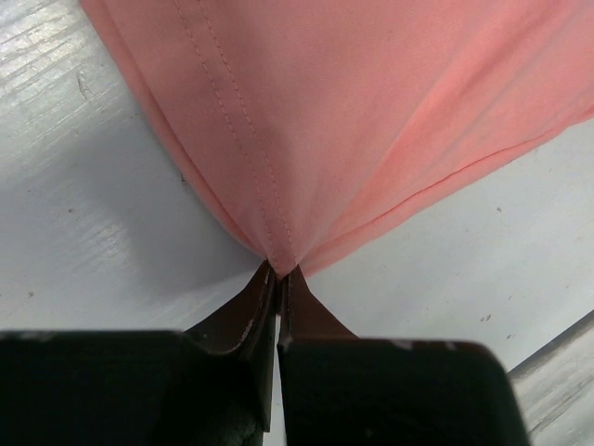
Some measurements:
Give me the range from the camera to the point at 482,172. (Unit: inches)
6.9 in

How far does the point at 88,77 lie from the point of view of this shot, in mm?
105 mm

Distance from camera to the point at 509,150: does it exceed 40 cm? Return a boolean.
false

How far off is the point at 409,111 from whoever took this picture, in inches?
5.6 in

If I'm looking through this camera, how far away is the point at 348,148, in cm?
13.9 cm

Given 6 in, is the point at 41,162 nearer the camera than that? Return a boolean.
true

